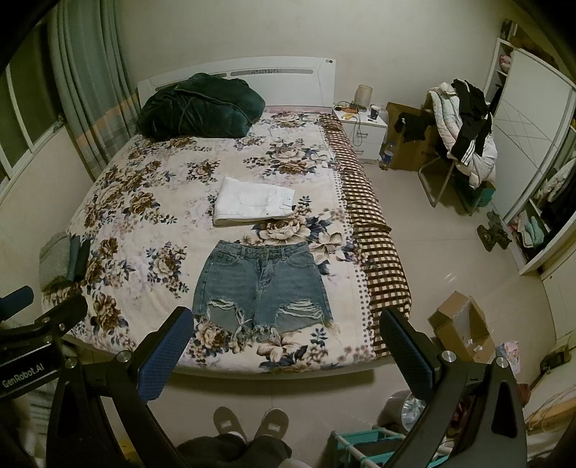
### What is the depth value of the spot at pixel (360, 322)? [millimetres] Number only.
697

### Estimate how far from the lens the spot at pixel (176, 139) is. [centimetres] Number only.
134.0

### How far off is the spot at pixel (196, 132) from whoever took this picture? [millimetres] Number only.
1321

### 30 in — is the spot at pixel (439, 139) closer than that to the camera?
no

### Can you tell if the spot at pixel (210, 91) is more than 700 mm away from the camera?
yes

